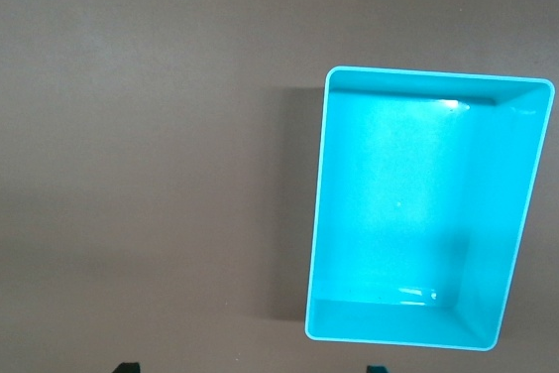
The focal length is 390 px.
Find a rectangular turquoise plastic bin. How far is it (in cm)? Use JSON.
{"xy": [430, 154], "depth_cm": 51.4}
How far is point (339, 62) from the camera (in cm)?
49.1
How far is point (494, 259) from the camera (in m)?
0.47
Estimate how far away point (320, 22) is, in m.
0.48
